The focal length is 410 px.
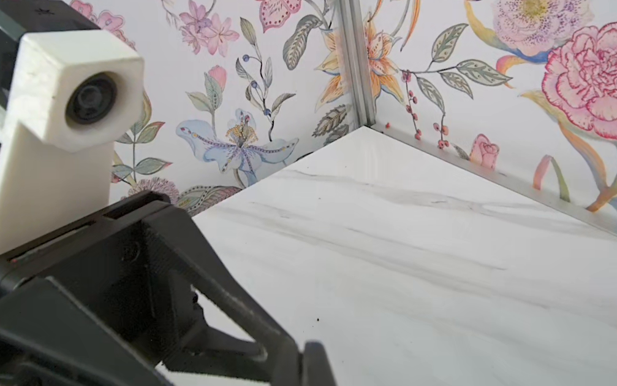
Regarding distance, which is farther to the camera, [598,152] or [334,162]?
[334,162]

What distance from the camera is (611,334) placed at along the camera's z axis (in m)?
0.402

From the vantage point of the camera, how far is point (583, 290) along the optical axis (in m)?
0.441

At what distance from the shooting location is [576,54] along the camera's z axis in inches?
18.41

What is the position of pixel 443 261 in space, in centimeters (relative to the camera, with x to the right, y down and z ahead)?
(16.0, 7.2, 50.9)

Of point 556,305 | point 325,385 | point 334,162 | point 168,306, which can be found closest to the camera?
point 325,385

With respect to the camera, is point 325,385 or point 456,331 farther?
point 456,331

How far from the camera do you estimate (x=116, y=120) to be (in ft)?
0.463

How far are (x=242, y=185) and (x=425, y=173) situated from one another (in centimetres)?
34.1

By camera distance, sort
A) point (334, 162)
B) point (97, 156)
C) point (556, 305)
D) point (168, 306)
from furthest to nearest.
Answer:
point (334, 162)
point (556, 305)
point (168, 306)
point (97, 156)

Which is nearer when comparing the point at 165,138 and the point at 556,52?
the point at 556,52

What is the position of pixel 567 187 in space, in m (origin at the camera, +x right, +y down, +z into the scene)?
(0.345, -0.011, 0.561)

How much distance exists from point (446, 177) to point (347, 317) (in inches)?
10.94

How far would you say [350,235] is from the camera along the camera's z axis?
1.900 feet

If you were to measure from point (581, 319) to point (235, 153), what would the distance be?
0.557 m

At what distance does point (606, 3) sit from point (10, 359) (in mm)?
546

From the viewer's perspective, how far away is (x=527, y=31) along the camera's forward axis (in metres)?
0.501

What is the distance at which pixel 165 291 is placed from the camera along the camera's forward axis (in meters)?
0.178

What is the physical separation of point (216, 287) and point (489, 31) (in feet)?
1.758

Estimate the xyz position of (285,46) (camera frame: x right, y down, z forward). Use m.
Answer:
(-0.044, -0.254, 0.731)

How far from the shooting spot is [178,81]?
0.660 meters

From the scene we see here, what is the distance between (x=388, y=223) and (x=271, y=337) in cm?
44.8

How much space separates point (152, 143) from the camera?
2.221 ft
